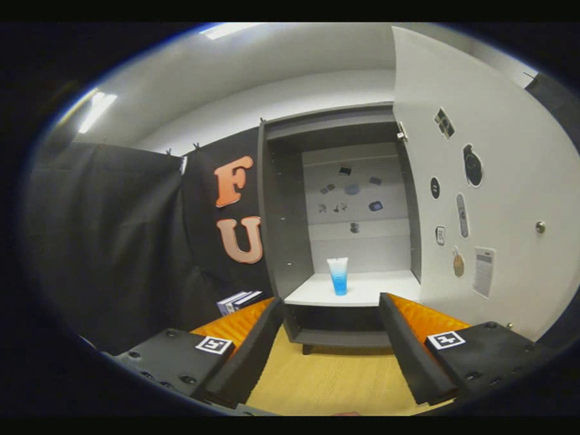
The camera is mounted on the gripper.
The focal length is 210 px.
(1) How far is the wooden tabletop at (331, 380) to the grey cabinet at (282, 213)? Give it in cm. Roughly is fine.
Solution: 61cm
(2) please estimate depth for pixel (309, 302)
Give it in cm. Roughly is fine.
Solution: 54cm
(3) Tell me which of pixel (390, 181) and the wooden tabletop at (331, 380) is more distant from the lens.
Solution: Pixel (390, 181)
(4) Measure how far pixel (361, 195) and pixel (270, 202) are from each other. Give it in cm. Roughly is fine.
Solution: 34cm
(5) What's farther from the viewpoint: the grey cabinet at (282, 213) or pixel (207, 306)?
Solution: Pixel (207, 306)
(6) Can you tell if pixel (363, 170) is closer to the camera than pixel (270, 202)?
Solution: No
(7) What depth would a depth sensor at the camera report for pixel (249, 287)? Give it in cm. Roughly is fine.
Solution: 112cm
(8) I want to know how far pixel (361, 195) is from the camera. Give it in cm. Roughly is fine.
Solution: 72cm
